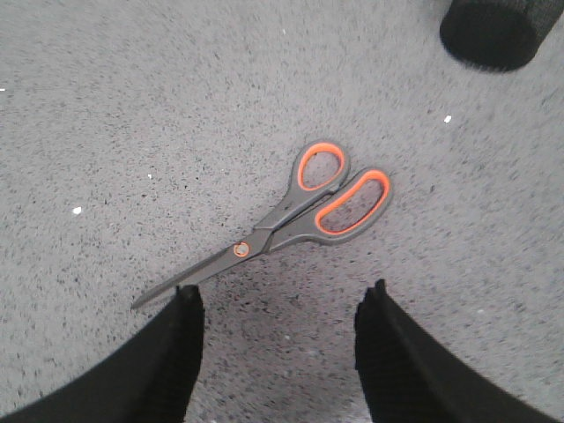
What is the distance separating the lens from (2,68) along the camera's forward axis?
374 mm

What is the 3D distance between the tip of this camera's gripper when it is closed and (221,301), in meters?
0.186

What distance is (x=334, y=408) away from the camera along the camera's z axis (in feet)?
0.874

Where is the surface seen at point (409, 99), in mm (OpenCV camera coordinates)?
(103, -77, 355)

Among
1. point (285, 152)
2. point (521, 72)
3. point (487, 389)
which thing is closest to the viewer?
point (487, 389)

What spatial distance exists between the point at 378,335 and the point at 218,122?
10.94 inches

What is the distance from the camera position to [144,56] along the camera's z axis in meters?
0.377

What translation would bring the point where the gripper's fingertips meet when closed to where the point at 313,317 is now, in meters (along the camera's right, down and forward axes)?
(0.021, 0.049, 0.172)

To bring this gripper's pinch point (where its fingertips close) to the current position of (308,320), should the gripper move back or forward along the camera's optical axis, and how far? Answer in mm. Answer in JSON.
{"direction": "forward", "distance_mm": 171}

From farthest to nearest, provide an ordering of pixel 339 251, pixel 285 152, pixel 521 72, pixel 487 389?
pixel 521 72 → pixel 285 152 → pixel 339 251 → pixel 487 389

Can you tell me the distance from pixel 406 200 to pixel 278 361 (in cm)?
14.5

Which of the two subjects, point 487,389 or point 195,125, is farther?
point 195,125

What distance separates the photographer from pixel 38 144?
34.3cm

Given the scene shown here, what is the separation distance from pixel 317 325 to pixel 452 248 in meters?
0.109

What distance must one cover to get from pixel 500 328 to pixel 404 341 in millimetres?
236

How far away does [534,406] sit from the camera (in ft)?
0.869

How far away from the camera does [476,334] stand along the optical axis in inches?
11.11

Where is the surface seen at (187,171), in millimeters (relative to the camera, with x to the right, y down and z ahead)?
(-73, -17, 332)

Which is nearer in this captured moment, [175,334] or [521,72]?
[175,334]

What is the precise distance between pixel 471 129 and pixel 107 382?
13.14 inches

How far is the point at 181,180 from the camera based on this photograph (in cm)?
33.0

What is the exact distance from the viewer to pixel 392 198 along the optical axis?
32.1 cm

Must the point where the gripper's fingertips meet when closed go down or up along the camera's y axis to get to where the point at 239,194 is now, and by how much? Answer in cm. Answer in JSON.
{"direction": "up", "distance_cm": 3.3}

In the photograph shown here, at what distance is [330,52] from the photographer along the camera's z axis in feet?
1.234

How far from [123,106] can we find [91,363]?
196 millimetres

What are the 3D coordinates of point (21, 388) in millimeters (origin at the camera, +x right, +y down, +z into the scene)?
(-163, 122, 274)
